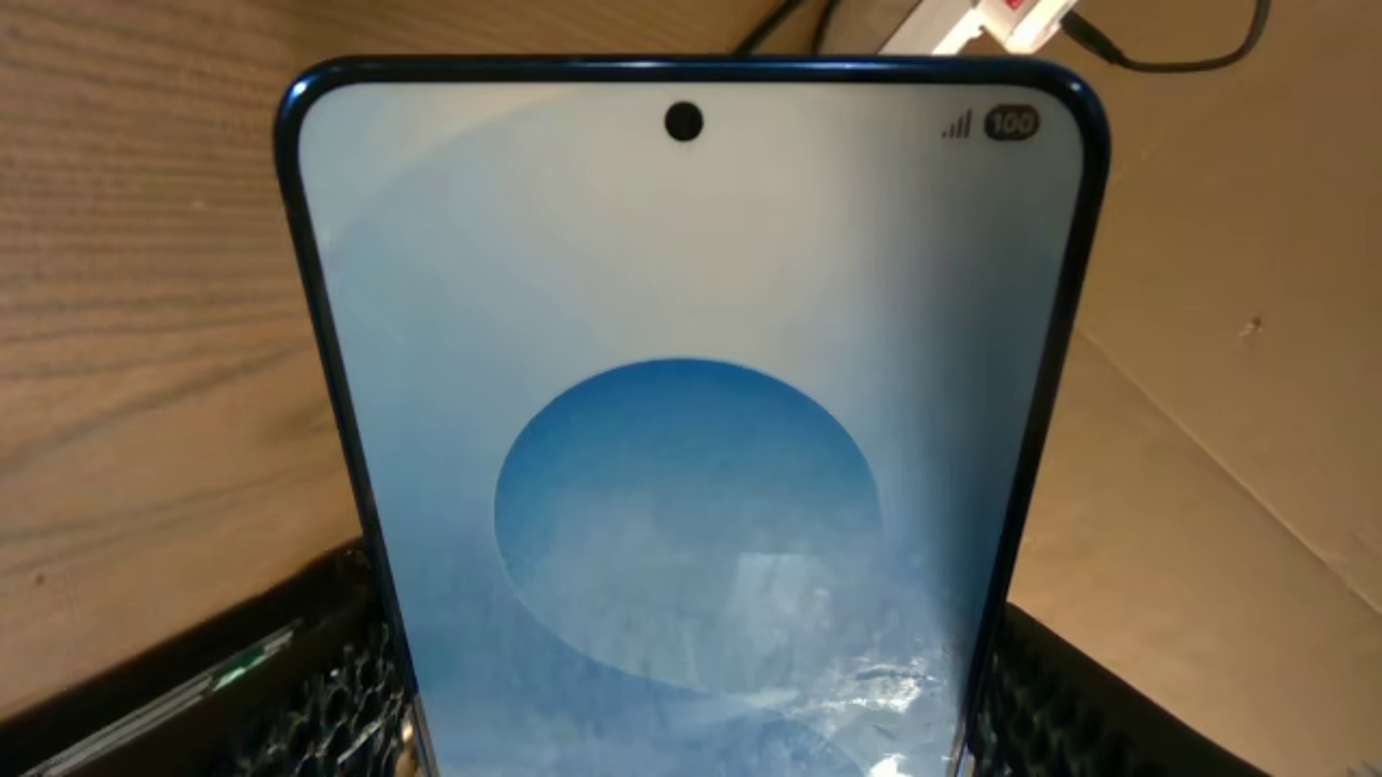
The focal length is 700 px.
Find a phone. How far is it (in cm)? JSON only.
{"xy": [694, 277], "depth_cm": 6.7}
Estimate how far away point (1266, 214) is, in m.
0.691
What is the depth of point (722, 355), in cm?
7.0
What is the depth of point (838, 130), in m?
0.062
